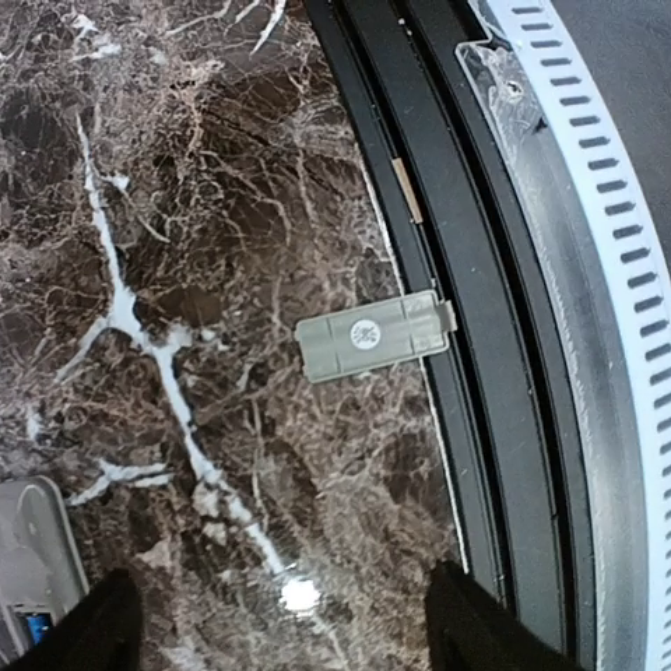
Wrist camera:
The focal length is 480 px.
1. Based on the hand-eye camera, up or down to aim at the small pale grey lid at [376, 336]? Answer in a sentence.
Judging by the wrist camera, the tool tip reaches alignment with the small pale grey lid at [376, 336] by moving up.
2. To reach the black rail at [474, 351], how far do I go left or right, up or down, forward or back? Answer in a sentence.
Using the gripper's own axes, the move from the fingertips to the black rail at [474, 351] is 75 millimetres right, 11 millimetres up and 96 millimetres forward.
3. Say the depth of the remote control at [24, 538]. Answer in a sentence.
The remote control at [24, 538] sits 169 millimetres from the camera.
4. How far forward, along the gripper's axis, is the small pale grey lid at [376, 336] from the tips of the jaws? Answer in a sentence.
Measured along the approach axis, the fingertips are short of the small pale grey lid at [376, 336] by 101 millimetres.
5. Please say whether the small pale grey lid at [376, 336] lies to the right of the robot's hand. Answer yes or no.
yes
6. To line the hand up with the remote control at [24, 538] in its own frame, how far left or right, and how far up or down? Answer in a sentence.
To line the gripper up with the remote control at [24, 538] in its own frame, it should move 106 millimetres left and 58 millimetres down.
